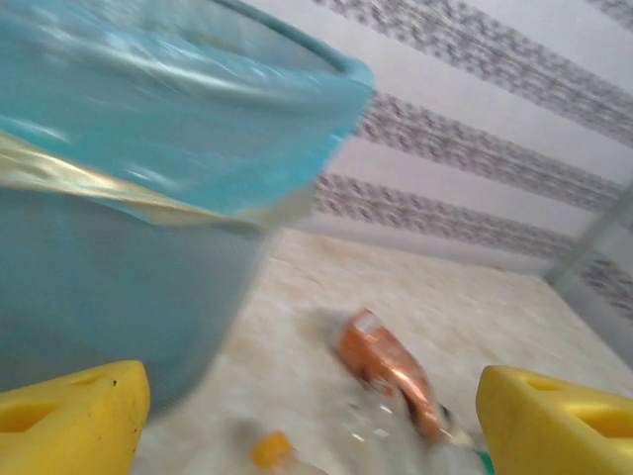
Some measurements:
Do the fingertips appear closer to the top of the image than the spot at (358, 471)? Yes
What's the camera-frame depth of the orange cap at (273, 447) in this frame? Around 284 millimeters
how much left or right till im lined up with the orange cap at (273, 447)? Left by 29 millimeters
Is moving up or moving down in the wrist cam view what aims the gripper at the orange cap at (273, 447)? Down
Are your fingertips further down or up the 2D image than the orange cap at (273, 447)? Up
